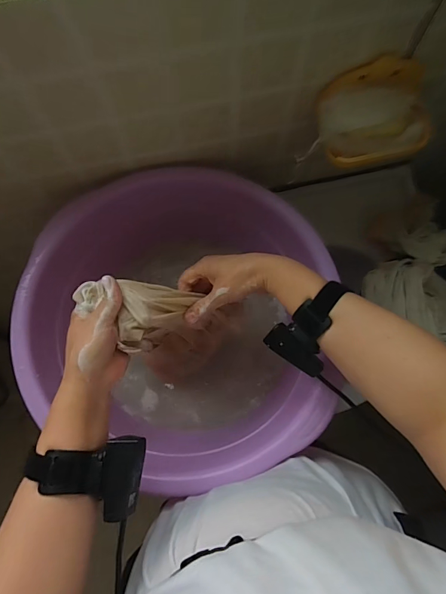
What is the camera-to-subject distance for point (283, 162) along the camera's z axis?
0.609m

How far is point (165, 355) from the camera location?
56.5 centimetres

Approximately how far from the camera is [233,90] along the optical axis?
0.439 metres

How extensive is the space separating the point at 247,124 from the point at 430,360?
14.82 inches

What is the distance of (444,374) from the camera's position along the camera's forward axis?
291mm

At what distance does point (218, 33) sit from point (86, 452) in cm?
42.6

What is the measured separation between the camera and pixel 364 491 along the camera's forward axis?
407mm

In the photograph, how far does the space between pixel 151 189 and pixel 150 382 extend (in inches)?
11.81

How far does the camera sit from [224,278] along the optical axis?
0.423m

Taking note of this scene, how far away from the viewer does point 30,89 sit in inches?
15.11

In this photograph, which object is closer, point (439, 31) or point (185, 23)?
point (185, 23)

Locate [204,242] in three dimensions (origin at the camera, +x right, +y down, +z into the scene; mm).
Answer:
(-32, -91, 620)

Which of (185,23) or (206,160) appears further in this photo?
(206,160)

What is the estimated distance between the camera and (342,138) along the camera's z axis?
1.546 feet

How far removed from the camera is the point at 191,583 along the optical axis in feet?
0.868

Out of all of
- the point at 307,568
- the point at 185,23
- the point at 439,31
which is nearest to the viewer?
the point at 307,568

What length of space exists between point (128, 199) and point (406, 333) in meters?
0.427

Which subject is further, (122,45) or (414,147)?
(414,147)

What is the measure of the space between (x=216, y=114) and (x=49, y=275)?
310 millimetres

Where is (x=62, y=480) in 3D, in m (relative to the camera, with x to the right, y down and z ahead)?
(-0.141, 0.162, 0.325)

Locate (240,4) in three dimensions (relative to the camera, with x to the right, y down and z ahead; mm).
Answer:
(16, -274, 346)

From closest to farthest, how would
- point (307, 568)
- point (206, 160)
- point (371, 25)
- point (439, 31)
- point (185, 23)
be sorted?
point (307, 568) < point (185, 23) < point (371, 25) < point (439, 31) < point (206, 160)

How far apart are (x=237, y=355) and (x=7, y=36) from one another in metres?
0.464
